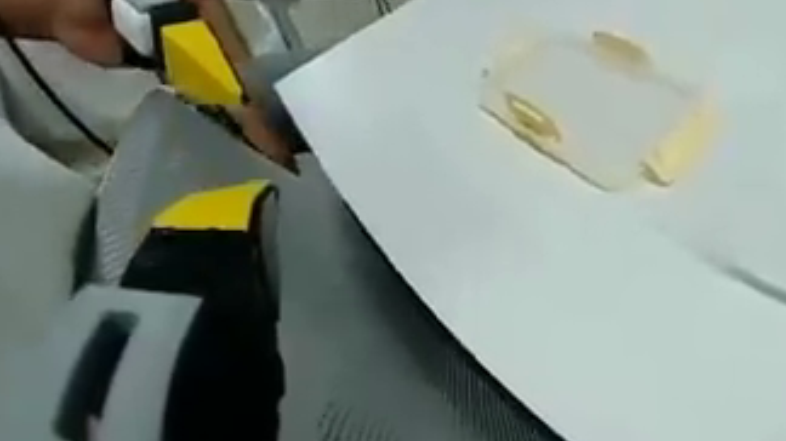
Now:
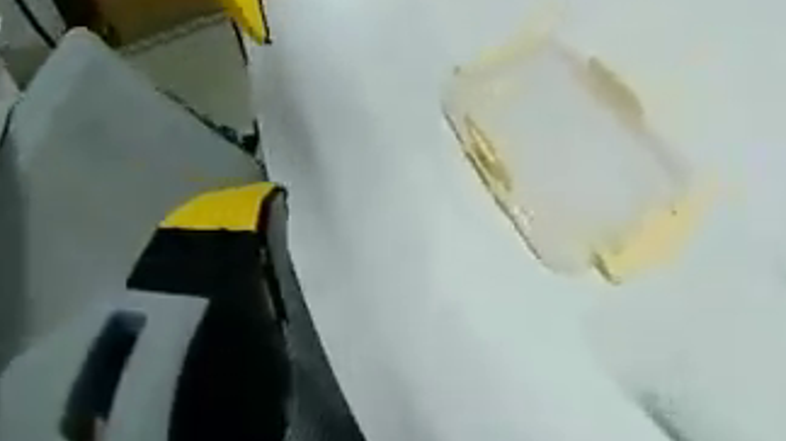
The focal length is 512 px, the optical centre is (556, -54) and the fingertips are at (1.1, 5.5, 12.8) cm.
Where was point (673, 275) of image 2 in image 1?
[710, 166]
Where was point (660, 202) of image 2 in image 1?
[685, 115]
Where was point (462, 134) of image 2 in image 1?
[504, 116]
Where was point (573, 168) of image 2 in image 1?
[605, 114]
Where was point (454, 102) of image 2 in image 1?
[489, 97]
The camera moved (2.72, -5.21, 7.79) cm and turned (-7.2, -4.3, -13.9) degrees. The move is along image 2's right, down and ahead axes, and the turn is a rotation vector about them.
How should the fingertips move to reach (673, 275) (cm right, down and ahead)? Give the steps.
In image 1: (710, 166)
Lens distortion: too large to triangulate
Depth ≈ 23.4 cm
Right of the camera ≈ 6.4 cm
Down from the camera ≈ 18.1 cm
From the fingertips = (right, down, depth) - fingertips = (6.4, 18.1, 23.4) - (1.1, 5.5, 12.8) = (5.3, 12.6, 10.6) cm
Between the fingers? no
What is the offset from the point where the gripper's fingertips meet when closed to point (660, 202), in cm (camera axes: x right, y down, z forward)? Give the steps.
In image 1: (685, 115)
Lens distortion: too large to triangulate
Depth ≈ 27.7 cm
Right of the camera ≈ 6.3 cm
Down from the camera ≈ 15.5 cm
From the fingertips = (right, down, depth) - fingertips = (6.3, 15.5, 27.7) - (1.1, 5.5, 12.8) = (5.2, 10.0, 14.9) cm
Between the fingers? no
